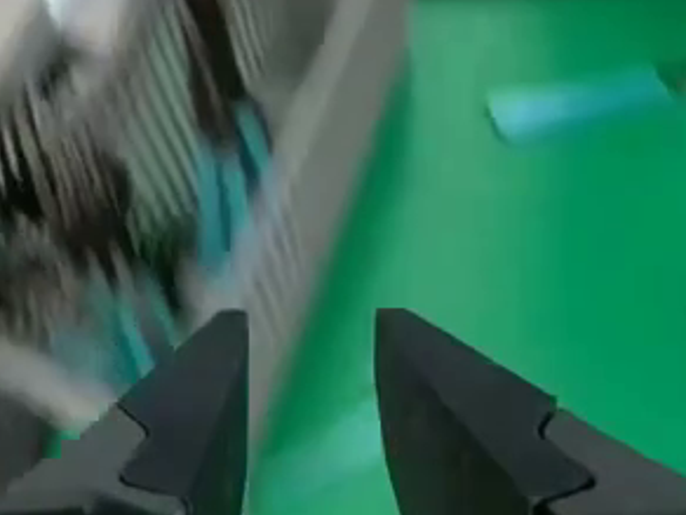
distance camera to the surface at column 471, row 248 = 430 millimetres
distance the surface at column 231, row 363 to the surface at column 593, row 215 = 380 millimetres
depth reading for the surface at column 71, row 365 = 273 millimetres
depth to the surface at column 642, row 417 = 384 millimetres
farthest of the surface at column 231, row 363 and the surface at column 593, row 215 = The surface at column 593, row 215
